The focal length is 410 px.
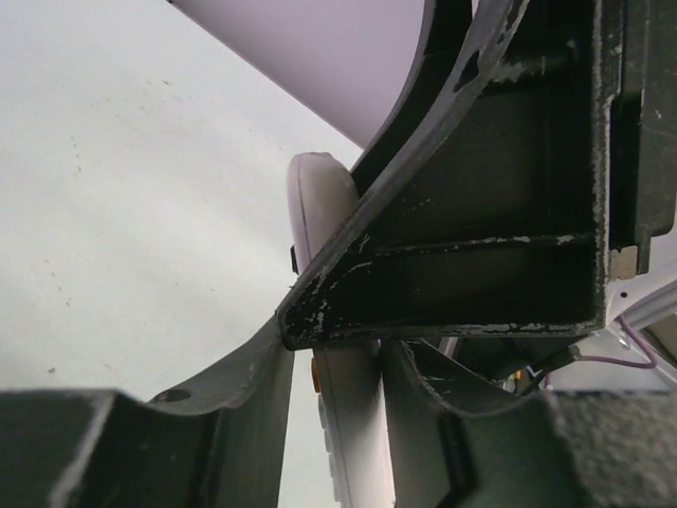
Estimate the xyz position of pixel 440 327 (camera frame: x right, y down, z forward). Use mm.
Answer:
(26, 18, 109)

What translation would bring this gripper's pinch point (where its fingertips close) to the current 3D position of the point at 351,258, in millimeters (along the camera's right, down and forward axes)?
(4, -17, -43)

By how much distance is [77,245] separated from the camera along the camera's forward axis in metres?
0.368

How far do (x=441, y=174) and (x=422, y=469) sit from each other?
0.063 metres

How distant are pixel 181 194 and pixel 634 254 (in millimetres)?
440

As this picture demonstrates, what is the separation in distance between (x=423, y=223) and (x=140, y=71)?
1.922ft

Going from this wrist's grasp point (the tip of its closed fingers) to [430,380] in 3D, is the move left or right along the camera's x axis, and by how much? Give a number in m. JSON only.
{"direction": "right", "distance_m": 0.020}

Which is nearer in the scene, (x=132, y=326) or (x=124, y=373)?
(x=124, y=373)

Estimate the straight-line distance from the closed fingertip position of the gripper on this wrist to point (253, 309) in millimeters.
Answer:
279

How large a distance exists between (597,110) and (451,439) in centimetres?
7.3

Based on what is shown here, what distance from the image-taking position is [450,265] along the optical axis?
0.104 meters

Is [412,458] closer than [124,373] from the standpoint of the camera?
Yes

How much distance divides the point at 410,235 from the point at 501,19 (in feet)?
0.164

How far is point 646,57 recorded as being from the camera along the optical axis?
84 millimetres

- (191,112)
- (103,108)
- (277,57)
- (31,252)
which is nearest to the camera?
(31,252)

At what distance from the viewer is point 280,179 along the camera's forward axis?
1.802 feet

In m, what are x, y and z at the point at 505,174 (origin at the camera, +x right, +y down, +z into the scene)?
(0.038, -0.020, 0.097)

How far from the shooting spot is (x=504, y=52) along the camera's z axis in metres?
0.085

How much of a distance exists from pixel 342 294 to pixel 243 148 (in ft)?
1.594

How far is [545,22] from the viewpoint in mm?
85

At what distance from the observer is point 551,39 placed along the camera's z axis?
85 mm

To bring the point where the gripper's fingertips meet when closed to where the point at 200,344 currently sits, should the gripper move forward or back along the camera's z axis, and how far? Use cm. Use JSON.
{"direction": "forward", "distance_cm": 21.7}

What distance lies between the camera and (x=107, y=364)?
0.322m

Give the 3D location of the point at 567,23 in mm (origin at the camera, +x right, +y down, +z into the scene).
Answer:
(46, -48, 84)

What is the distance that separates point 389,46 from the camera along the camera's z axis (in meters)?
0.642

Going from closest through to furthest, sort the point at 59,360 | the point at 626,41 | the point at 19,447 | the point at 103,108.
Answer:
the point at 19,447, the point at 626,41, the point at 59,360, the point at 103,108

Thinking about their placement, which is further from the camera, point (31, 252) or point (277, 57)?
point (277, 57)
